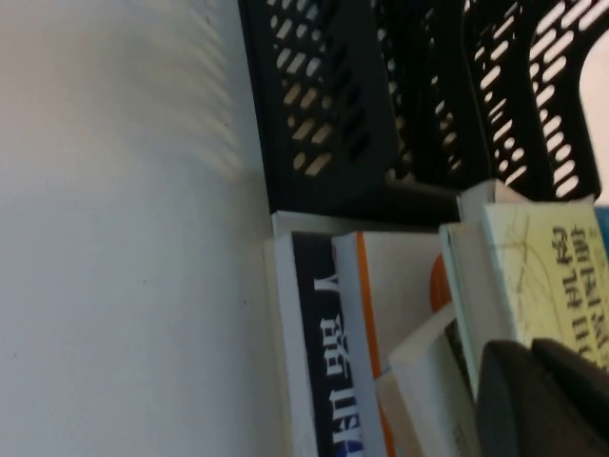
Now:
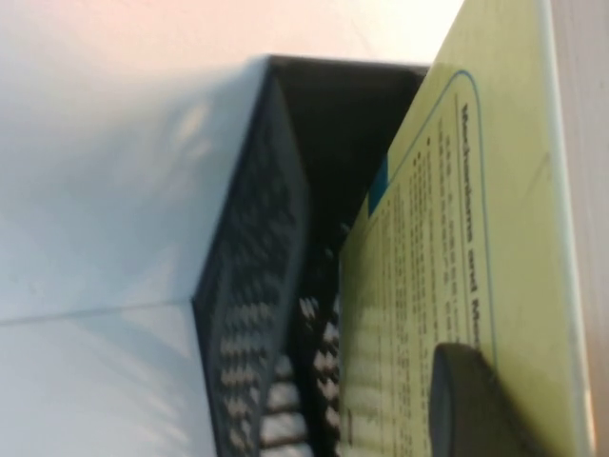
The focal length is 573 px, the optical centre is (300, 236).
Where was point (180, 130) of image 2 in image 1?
out of view
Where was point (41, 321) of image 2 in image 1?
out of view
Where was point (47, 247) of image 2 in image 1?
out of view
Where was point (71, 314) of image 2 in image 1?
out of view
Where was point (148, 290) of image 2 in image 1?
out of view
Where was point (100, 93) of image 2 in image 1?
out of view
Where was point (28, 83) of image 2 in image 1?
out of view
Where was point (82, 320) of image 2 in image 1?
out of view
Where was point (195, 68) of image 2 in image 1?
out of view
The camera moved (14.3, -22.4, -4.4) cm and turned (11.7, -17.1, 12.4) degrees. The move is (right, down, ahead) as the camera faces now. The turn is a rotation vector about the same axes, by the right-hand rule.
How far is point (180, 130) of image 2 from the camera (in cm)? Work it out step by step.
Same point in image 1: out of view, so can't triangulate
Depth by eye ≈ 33.8 cm
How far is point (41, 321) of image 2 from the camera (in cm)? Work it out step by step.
Same point in image 1: out of view, so can't triangulate
Depth by eye ≈ 47.4 cm
